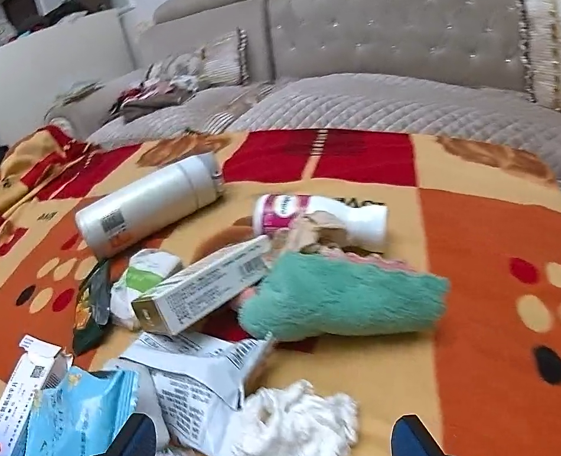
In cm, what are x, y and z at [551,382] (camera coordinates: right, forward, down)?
(17.9, 17.3, 8.5)

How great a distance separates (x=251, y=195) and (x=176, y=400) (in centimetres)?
28.0

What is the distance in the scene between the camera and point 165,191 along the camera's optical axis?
37.7 cm

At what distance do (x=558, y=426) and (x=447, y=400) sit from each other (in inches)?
3.12

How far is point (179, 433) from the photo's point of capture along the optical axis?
0.581ft

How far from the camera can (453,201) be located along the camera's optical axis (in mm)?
358

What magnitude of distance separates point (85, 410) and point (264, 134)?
20.50 inches

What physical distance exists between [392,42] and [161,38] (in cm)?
126.7

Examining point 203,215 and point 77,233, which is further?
point 77,233

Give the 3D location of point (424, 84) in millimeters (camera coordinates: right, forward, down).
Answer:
(512, 1191, -553)

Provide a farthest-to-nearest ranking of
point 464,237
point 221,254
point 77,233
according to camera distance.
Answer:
point 77,233 → point 464,237 → point 221,254

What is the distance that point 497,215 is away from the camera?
32.9cm

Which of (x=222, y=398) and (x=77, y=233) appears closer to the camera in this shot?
(x=222, y=398)

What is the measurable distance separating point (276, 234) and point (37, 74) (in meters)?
1.900

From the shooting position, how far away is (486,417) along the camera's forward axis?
16.6cm

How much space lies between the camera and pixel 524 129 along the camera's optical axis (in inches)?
33.48

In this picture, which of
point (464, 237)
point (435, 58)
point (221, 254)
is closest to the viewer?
point (221, 254)

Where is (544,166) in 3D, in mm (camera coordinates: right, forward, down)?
(368, 418, -114)

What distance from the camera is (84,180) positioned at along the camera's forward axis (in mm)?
635

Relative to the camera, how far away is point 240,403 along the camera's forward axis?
0.180 metres

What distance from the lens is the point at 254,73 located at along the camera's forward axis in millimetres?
1712

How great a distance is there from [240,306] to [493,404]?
180mm

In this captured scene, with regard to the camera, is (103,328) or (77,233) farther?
(77,233)
